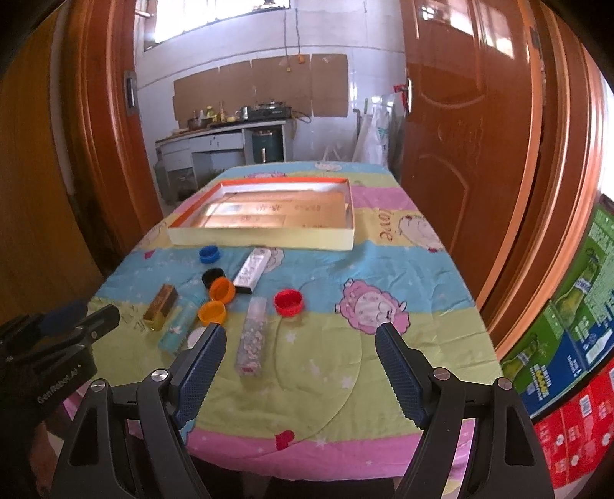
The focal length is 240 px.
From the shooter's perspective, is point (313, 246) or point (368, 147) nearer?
point (313, 246)

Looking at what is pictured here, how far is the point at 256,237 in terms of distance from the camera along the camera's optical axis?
1.091 feet

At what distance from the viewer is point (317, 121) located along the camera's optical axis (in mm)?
1923

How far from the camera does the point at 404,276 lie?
0.911ft

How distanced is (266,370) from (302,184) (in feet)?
1.35

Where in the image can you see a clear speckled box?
(253, 338)

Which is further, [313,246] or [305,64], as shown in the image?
[305,64]

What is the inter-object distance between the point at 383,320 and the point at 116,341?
0.999 ft

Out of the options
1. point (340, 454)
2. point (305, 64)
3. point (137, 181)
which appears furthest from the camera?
point (305, 64)

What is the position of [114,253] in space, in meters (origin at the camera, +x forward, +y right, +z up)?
(0.327, -0.336, 0.017)

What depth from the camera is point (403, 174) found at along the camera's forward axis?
3.692ft

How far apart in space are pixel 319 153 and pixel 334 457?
2287mm

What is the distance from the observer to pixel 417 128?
0.85m

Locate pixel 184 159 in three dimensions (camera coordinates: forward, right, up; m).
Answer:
(1.771, -1.043, 0.911)

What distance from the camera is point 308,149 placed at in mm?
2065

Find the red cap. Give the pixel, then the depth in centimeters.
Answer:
(289,302), 25.0 centimeters

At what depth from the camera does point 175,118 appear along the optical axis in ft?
6.41

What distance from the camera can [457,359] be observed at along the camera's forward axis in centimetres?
18.0

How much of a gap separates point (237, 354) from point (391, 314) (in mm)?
158
